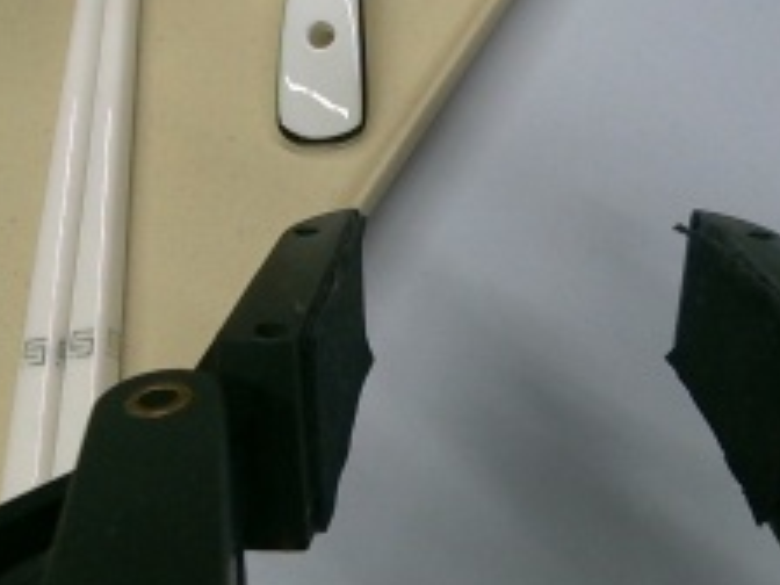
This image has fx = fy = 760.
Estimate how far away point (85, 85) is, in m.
0.19
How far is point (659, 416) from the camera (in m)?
0.17
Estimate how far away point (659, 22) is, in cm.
19.7
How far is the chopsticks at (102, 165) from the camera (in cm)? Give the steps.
Physical span ≈ 2.0 cm
Opposite edges: (54, 159), (130, 169)
Span in pixels = √((130 − 54)² + (169 − 159)²) = 77 px
Distance = focal length × physical span ÷ span in pixels = 760 × 2.0 ÷ 77 = 19.7 cm
